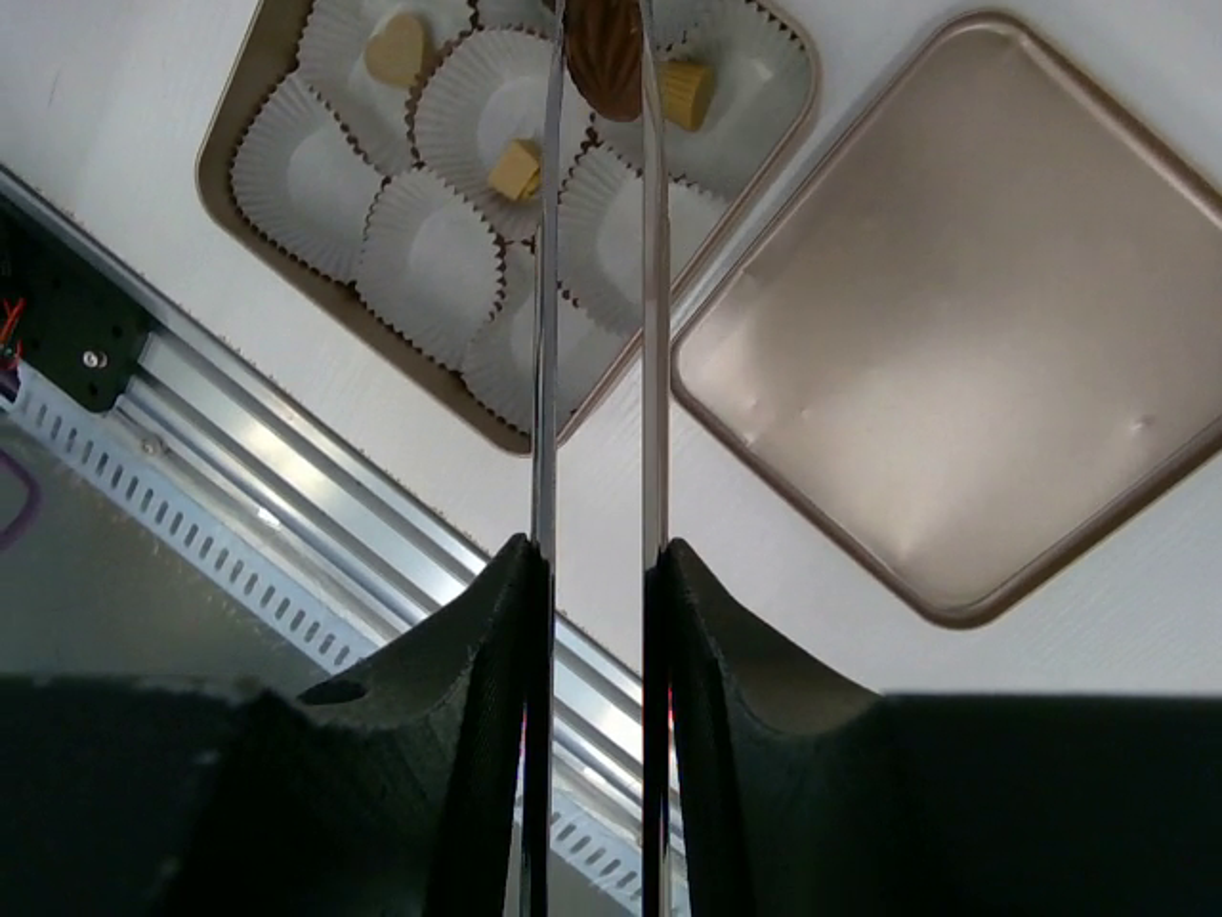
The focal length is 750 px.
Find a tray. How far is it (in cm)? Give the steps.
Pixel: (961, 352)
Edge pixels: (811, 176), (1164, 488)
Apparent span = sqrt((1164 - 811)**2 + (488 - 176)**2) = 471 px
True span ~ 18.8 cm
Depth = focal length * true span / apparent span = 750 * 18.8 / 471 = 29.9 cm
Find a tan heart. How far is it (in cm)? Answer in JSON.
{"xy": [396, 52], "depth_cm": 30.1}
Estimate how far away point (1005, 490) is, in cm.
31.4
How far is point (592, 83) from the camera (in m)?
0.197
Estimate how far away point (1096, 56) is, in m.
0.260
